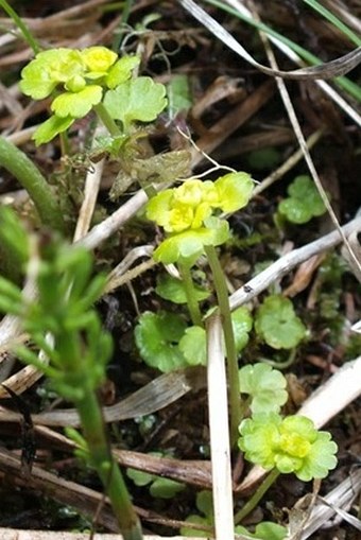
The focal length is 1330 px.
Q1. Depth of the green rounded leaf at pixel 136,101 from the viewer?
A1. 293 mm

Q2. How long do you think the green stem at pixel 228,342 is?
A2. 42 mm

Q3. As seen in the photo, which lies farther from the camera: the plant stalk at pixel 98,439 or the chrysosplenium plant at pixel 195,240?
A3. The chrysosplenium plant

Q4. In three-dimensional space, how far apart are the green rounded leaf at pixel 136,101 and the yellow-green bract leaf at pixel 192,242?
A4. 42 mm

